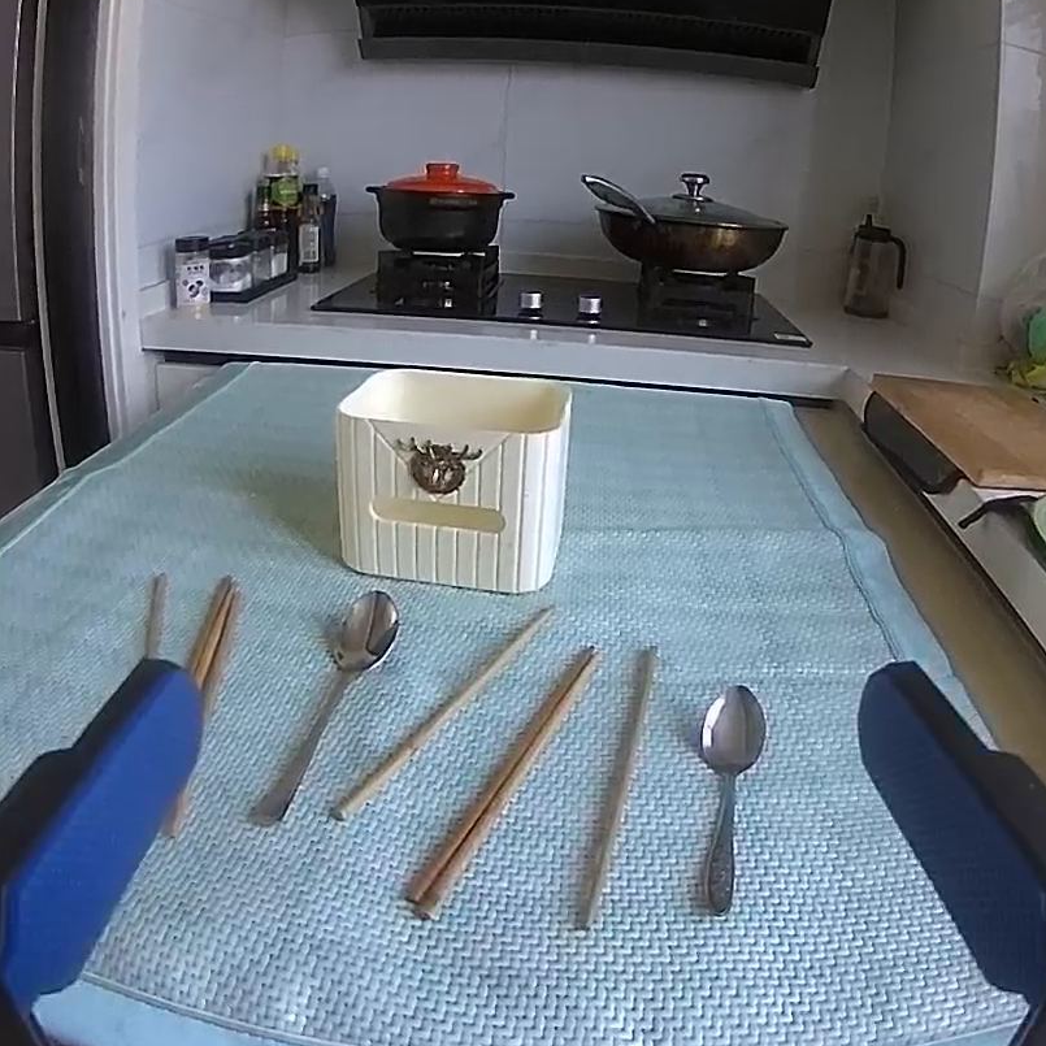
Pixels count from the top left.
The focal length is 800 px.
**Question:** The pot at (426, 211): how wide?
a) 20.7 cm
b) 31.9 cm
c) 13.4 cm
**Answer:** a

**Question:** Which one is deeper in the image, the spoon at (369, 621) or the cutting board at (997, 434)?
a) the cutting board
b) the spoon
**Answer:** a

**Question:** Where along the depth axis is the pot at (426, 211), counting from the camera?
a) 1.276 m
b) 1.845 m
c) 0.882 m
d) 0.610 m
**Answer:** a

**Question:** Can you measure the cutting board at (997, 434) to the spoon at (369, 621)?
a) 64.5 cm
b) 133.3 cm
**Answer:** a

